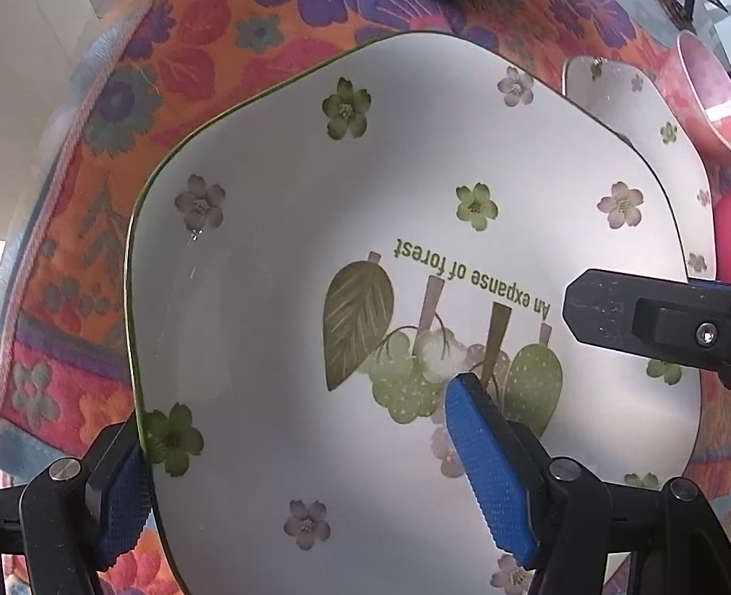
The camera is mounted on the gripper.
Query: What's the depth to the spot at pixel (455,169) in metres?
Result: 0.150
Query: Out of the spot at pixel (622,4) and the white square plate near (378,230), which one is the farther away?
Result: spot at pixel (622,4)
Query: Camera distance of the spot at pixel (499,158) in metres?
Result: 0.152
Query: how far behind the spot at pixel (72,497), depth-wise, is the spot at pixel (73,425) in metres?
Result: 0.094
